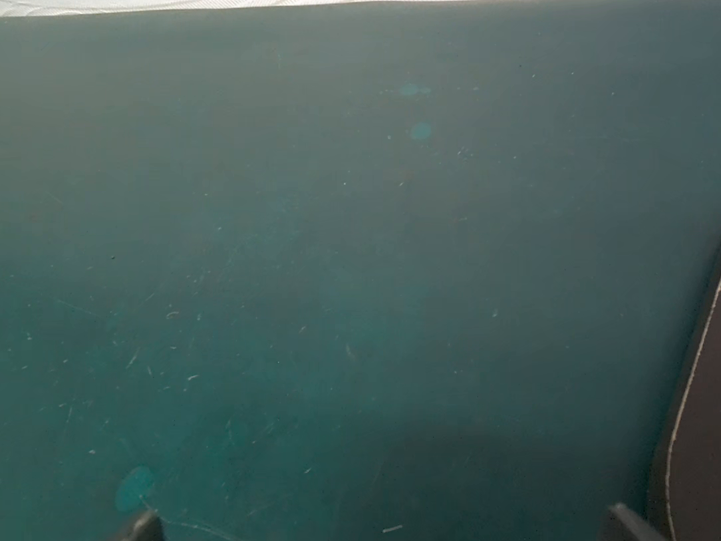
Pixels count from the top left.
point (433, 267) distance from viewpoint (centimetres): 21.1
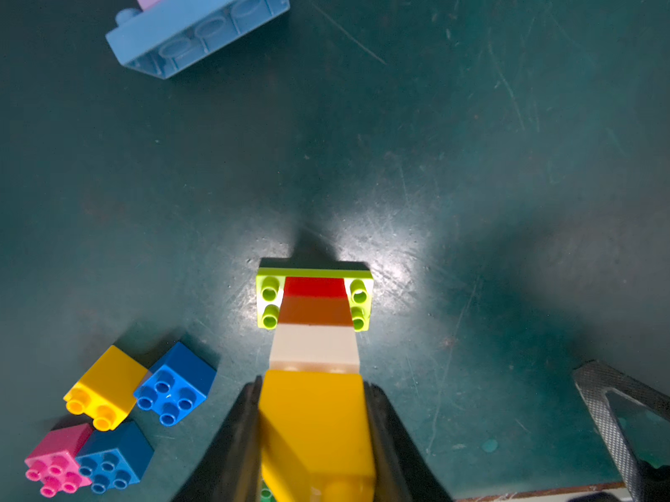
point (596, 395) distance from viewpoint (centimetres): 17.8
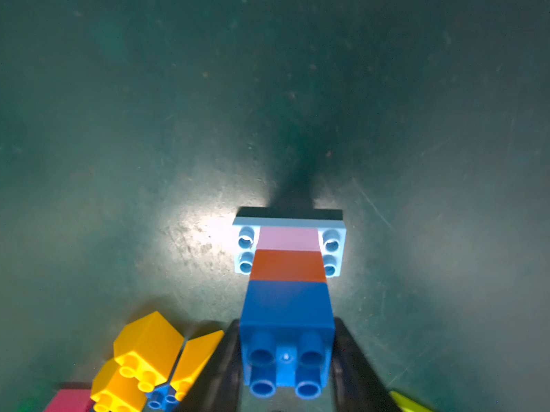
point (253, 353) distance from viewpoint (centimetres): 7.7
